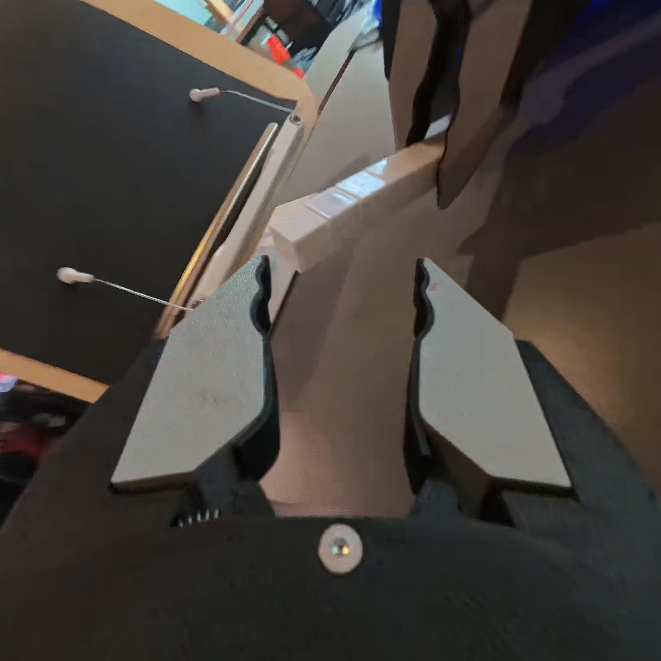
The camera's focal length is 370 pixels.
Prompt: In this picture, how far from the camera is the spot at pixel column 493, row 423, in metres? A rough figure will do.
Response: 0.07 metres

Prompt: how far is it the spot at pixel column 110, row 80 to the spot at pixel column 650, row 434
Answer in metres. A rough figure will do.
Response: 0.42 metres

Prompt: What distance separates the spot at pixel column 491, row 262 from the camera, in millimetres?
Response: 220 millimetres

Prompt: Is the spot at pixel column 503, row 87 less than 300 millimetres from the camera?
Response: yes

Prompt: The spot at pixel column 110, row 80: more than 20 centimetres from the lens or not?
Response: yes

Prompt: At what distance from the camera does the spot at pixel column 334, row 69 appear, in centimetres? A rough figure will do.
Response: 60 centimetres

